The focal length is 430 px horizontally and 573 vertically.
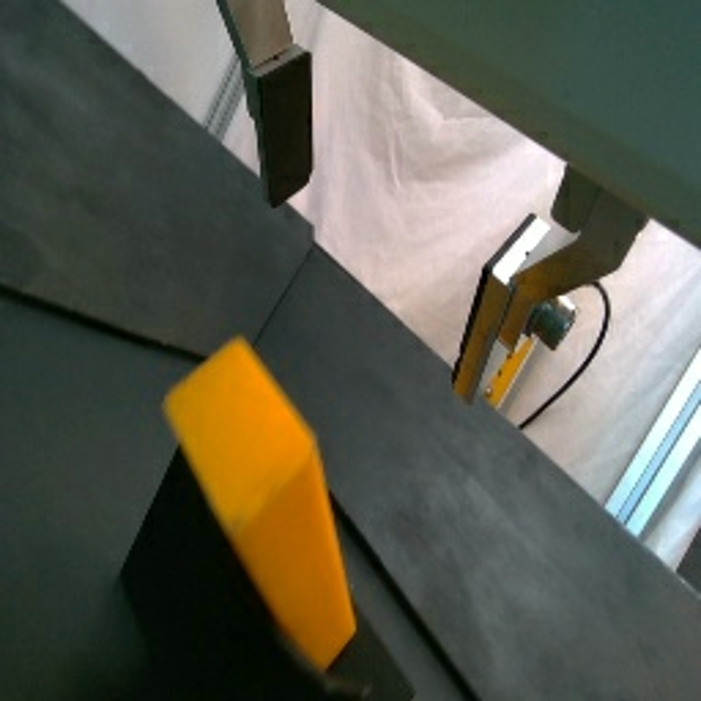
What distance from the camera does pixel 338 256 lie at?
0.777m

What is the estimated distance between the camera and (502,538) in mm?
397

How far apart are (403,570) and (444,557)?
40 mm

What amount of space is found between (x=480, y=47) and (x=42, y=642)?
0.213 meters

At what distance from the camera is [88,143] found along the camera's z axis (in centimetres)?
37.9

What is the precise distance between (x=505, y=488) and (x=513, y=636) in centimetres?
10.9

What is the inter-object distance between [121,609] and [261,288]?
383mm

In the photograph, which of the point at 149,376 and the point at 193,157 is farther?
the point at 193,157

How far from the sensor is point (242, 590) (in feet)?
0.564

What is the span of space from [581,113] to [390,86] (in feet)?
2.612

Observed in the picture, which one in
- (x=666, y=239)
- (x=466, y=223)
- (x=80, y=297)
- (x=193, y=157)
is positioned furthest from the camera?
(x=466, y=223)

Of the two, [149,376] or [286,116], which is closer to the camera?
[286,116]

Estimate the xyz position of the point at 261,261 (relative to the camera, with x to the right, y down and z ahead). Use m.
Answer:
(-0.104, -0.090, 0.556)

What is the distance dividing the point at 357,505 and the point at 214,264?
10.13 inches

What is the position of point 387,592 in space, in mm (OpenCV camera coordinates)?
(40, 157, 373)

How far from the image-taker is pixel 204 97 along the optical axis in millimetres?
1003

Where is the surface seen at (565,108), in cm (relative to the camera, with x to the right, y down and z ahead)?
(3.6, -3.0, 6.9)

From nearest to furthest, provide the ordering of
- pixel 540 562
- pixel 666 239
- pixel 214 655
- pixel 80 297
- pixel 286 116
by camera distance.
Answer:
1. pixel 286 116
2. pixel 214 655
3. pixel 80 297
4. pixel 540 562
5. pixel 666 239

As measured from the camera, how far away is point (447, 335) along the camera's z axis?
62.7 centimetres

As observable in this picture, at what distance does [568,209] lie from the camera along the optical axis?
9.4cm

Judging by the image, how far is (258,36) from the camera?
0.419 ft

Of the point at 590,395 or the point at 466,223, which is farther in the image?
the point at 466,223

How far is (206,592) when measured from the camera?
0.599 feet
